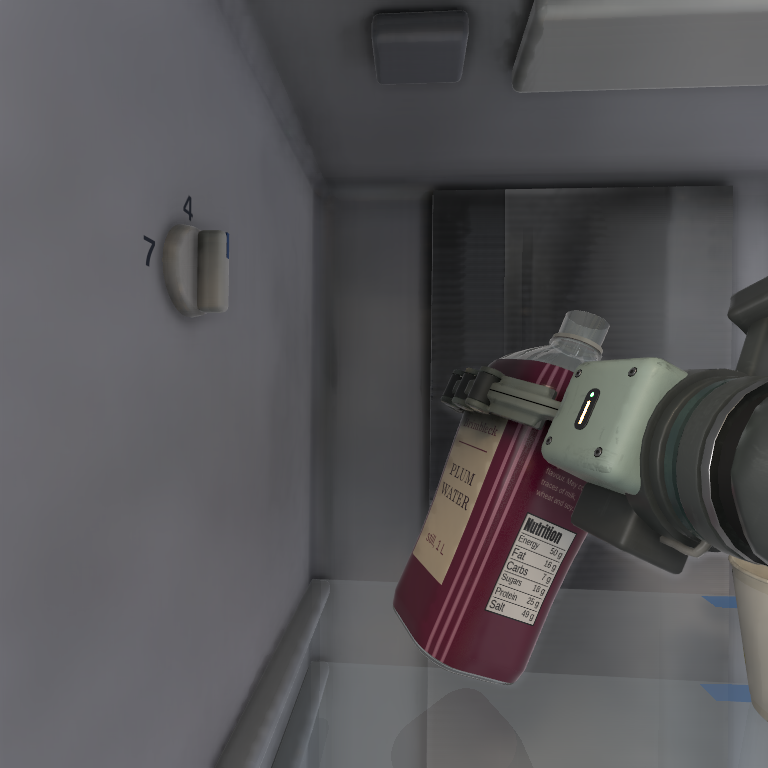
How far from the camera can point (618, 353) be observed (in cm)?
43.1

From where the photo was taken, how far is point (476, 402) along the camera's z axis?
0.249 m

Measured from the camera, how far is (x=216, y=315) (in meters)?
0.230

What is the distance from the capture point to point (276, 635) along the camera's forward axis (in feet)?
1.114

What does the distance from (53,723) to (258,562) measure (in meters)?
0.172

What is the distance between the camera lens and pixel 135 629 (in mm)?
165

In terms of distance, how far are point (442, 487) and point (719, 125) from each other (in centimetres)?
35.3

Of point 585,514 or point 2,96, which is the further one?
point 585,514

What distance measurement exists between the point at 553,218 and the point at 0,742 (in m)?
0.484

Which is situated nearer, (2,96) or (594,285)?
(2,96)

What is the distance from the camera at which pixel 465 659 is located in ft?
0.801

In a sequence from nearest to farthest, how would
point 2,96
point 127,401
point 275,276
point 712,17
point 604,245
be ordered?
point 2,96 < point 127,401 < point 712,17 < point 275,276 < point 604,245

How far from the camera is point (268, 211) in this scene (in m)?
0.310

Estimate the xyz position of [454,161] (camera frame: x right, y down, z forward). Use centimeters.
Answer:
(6.4, -20.3, 40.9)

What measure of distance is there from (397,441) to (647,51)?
0.347 meters

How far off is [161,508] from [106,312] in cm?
8.1

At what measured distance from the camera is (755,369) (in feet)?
0.587

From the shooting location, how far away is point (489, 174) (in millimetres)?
432

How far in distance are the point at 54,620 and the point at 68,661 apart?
1.6 cm

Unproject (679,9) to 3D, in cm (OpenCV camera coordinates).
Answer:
(14.6, -18.5, 22.2)

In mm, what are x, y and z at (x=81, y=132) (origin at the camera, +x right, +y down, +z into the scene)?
(-91, -76, 136)

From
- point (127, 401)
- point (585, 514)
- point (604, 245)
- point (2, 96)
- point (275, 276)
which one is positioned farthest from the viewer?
point (604, 245)

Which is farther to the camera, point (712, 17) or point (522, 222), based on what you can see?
point (522, 222)
